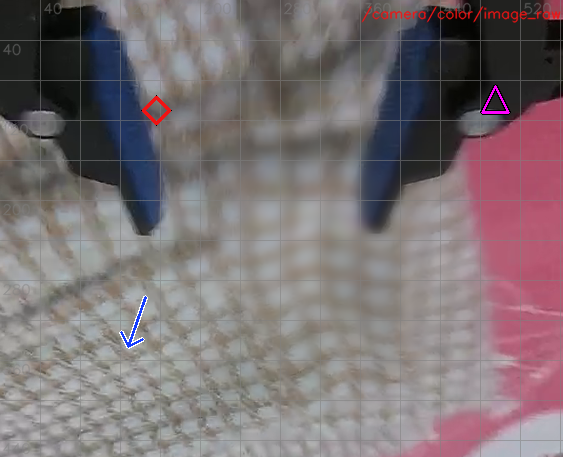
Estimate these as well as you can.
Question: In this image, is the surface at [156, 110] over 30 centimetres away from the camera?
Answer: No

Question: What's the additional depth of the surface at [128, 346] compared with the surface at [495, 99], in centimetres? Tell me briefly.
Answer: 12.1 centimetres, approximately.

